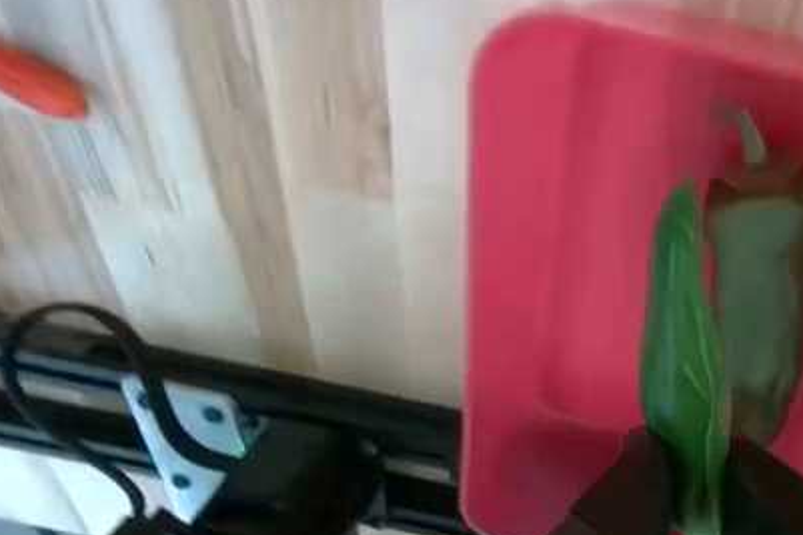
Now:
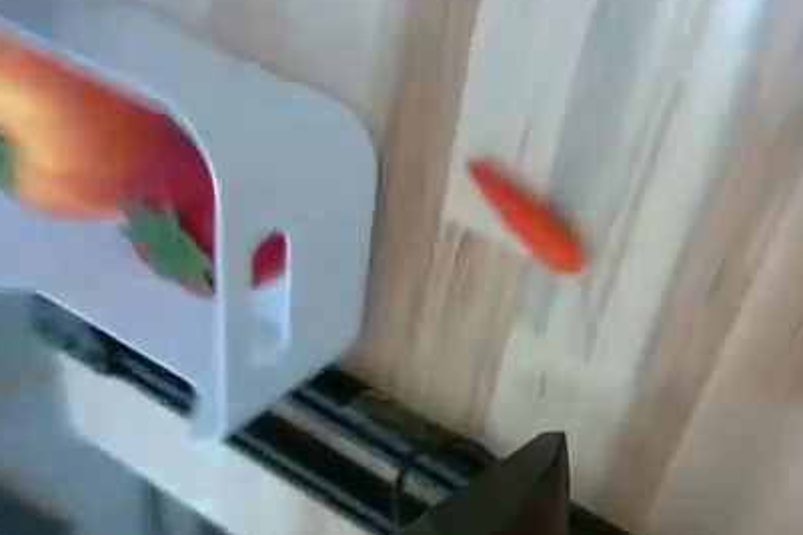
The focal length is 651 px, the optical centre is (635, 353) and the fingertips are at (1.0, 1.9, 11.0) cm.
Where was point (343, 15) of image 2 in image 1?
out of view
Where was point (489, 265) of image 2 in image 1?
[15, 136]
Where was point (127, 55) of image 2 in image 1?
out of view
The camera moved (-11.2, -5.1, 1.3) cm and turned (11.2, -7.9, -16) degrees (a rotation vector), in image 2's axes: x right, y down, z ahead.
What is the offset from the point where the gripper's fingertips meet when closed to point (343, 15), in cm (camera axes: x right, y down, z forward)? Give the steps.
Match in image 1: out of view, so can't triangulate
Depth ~ 25.8 cm
Right of the camera ~ -11.7 cm
Down from the camera ~ -13.6 cm
Offset = (right, down, depth) - fingertips = (-11.7, -13.6, 25.8) - (1.0, 1.9, 11.0) = (-12.7, -15.5, 14.8) cm
If I closed now, would that point be between the fingertips? no
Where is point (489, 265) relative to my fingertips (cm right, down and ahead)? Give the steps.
Match in image 1: (15, 136)
Lens distortion: small
Without the rotation = (15, 136) rotated by (-11.2, 7.9, 16) degrees = (248, 160)
Shift in x = 248 - 489 = -241 px
Pixels from centre = 248 - 635 = -387 px
Depth = (focal length * move right - pixels from centre * move ahead) / shift = (651 * (-11.2) - (-387) * 1.3) / (-241) = (-7291.2 - (-503.1)) / (-241) = -6788.1 / (-241) = 28.2 cm
Right of the camera = (x - centre x) * depth / focal length = (489 - 635) * 28.2 / 651 = -6.3 cm
Down from the camera = (y - centre y) * depth / focal length = (265 - 353) * 28.2 / 651 = -3.8 cm
Offset = (right, down, depth) - fingertips = (-6.3, -3.8, 28.2) - (1.0, 1.9, 11.0) = (-7.3, -5.7, 17.2) cm
If I closed now, would that point be between the fingertips? no
